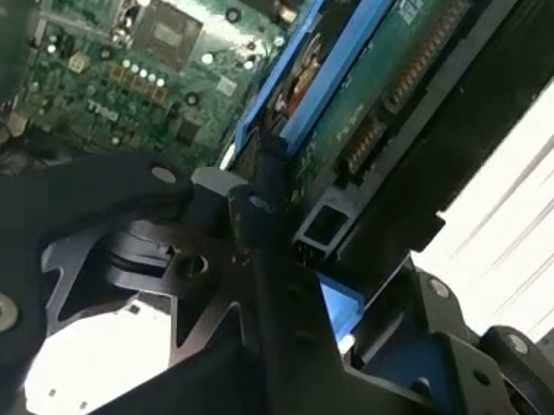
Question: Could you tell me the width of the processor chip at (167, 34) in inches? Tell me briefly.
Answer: Somewhere near 1.7 inches.

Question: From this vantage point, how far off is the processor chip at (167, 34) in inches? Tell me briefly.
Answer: 17.2 inches or so.

